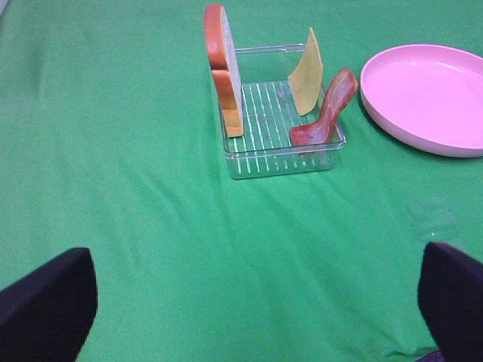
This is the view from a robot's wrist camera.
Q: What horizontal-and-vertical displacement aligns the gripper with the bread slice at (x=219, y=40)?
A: Lining up the fingers on the bread slice at (x=219, y=40) means moving them 3.3 centimetres to the left and 4.6 centimetres up.
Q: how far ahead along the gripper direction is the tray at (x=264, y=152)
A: In the pointing direction, the distance still to close between the jaws and the tray at (x=264, y=152) is 31.3 centimetres.
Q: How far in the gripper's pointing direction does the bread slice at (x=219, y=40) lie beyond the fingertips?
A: The forward offset of the bread slice at (x=219, y=40) from the gripper's fingertips along the gripper's pointing direction is 32.7 centimetres.
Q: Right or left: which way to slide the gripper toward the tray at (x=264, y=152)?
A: To line up with the tray at (x=264, y=152), the gripper must shift right.
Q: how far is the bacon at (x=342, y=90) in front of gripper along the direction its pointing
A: Along where the gripper points, the separation between its tips and the bacon at (x=342, y=90) is 34.7 centimetres.
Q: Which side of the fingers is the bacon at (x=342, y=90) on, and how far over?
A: The lateral offset of the bacon at (x=342, y=90) from the gripper fingertips is 9.9 centimetres to the right.
